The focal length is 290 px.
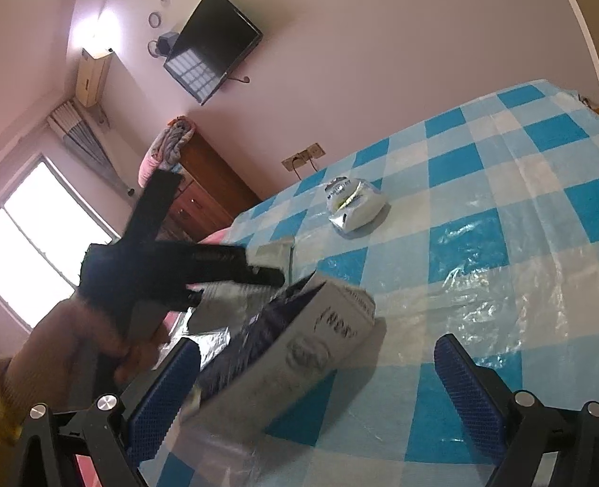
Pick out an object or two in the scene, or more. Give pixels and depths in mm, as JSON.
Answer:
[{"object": "crumpled wrapper", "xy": [353, 203], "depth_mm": 273}]

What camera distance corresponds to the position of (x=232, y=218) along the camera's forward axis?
215.6 centimetres

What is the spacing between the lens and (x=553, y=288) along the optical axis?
0.11 metres

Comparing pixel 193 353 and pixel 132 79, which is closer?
pixel 193 353

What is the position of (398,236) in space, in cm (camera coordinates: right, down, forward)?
(8.1, -0.6, 22.9)

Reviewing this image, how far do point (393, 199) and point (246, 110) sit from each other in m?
1.68

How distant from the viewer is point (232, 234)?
53.0 centimetres

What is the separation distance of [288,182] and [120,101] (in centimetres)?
185.0

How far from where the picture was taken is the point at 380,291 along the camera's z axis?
19.9 centimetres

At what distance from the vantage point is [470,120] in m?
0.28

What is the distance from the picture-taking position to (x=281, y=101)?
1.53m

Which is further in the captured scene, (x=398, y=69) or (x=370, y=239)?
(x=398, y=69)

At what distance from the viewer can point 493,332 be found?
0.398 ft

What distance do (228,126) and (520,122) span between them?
6.262ft

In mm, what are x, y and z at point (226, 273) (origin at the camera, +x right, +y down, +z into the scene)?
(-54, 22, 209)

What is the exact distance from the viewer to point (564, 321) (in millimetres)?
94

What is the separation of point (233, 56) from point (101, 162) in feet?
6.31

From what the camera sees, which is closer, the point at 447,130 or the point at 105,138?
the point at 447,130
